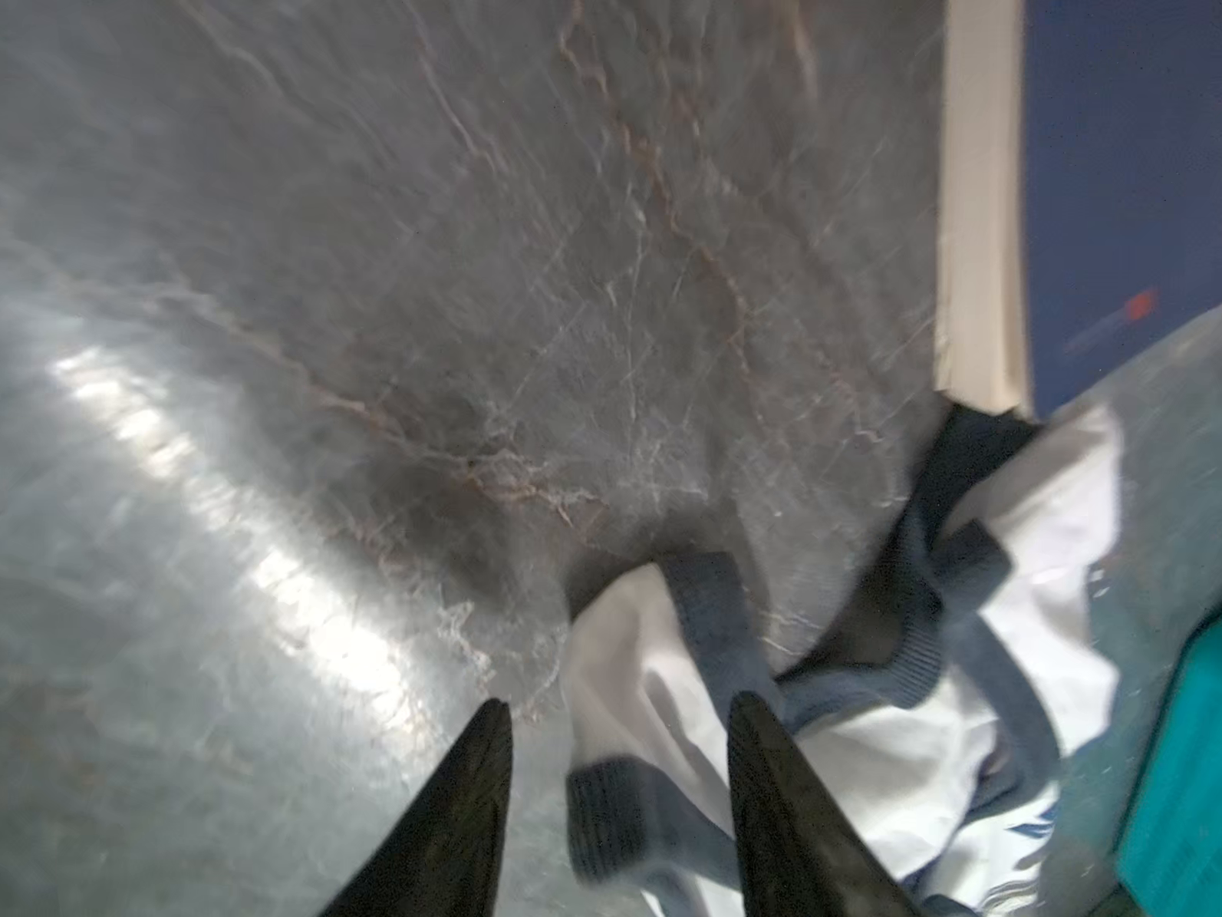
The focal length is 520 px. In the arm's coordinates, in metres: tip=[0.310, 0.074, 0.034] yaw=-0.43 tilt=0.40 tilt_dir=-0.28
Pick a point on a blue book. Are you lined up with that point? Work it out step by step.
Blue book: pixel (1158, 158)
Where the gripper would land: (581, 653)
Offset right in the image: about 0.121 m
Offset up in the image: about 0.093 m
Image right, in the arm's axes = (cos(yaw), sin(yaw)) = (cos(-0.43), sin(-0.43)) = (0.909, -0.417)
Image up, in the arm's axes = (-sin(yaw), cos(yaw)) = (0.417, 0.909)
Move = offset right * image right + offset up * image up = 0.121 * (0.909, -0.417) + 0.093 * (0.417, 0.909) = (0.149, 0.034) m
New position = tip + move = (0.310, 0.074) + (0.149, 0.034) = (0.459, 0.108) m
Distance to move = sqrt(0.149^2 + 0.034^2) = 0.153 m
Lined up (within 0.02 m)? 0.153 >= 0.02, so no
